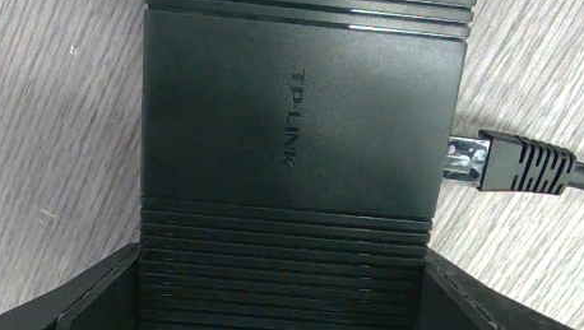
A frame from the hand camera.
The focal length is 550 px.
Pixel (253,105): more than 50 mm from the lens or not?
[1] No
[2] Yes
2
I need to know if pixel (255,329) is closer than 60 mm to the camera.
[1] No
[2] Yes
1
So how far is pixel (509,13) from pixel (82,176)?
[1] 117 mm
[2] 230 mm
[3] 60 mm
1
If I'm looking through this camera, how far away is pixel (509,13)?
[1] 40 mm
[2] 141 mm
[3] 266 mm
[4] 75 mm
2
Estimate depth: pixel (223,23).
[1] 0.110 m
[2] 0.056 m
1
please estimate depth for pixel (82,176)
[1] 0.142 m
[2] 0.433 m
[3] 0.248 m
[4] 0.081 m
1
